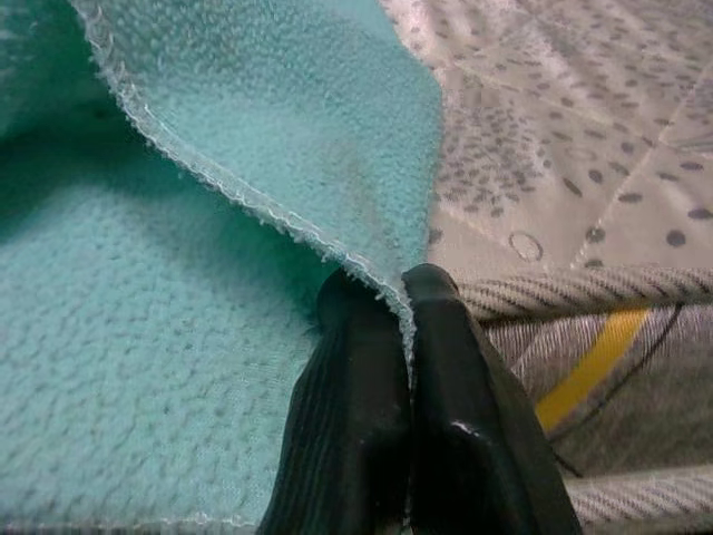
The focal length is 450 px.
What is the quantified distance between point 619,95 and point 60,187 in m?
0.21

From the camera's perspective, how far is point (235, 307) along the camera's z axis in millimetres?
89

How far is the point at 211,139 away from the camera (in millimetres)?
90

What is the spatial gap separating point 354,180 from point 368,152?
0.02 meters

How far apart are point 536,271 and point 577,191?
0.04 meters

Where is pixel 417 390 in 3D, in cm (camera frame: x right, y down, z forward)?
(0.9, 1.8, 6.4)

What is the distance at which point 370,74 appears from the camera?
149mm

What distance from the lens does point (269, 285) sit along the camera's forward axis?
92 millimetres

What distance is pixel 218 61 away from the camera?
99mm

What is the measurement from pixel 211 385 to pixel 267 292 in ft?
0.07

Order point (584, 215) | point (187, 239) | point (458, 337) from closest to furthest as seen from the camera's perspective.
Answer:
point (458, 337) → point (187, 239) → point (584, 215)

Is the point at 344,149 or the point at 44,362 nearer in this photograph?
the point at 44,362

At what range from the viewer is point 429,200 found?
13.0 centimetres

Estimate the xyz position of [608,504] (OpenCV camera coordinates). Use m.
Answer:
(0.075, 0.071, 0.136)

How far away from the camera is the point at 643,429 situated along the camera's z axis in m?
0.12

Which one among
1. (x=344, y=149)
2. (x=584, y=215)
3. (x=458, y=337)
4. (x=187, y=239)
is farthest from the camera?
(x=584, y=215)

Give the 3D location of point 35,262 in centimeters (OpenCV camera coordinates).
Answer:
(-6.1, 0.0, 8.6)

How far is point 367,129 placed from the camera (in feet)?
0.43

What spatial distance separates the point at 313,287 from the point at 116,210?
1.77 inches

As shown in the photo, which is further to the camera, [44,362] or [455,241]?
[455,241]

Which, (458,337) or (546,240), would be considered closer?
(458,337)

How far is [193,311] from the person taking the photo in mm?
87

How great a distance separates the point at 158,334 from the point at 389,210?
2.42 inches
